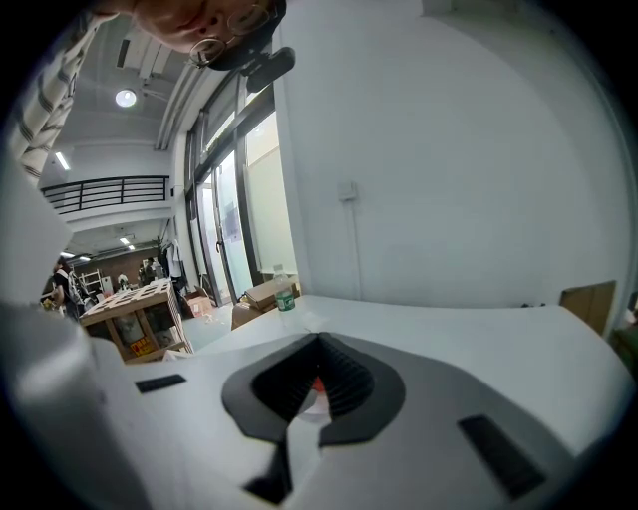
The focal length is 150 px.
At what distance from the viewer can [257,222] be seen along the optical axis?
1.541 meters

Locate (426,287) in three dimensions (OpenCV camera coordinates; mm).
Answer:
(446, 130, 559)

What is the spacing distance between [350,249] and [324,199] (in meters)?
0.285

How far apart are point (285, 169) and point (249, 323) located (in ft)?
2.717

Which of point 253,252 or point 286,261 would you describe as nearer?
point 286,261

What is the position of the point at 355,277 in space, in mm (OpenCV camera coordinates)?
(169, 101, 728)

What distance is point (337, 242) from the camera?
0.748 meters

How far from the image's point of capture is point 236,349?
1.314 feet

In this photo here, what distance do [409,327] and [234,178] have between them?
7.017ft

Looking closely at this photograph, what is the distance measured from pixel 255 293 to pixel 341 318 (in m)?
0.514

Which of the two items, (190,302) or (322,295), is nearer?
(322,295)

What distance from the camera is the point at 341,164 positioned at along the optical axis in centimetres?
65.4

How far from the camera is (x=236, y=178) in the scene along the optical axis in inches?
58.18

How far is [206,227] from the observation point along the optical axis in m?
2.331

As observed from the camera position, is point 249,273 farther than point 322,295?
Yes

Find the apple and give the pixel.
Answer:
(318, 386)

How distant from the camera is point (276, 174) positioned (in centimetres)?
128.7

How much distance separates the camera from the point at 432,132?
1.393 ft
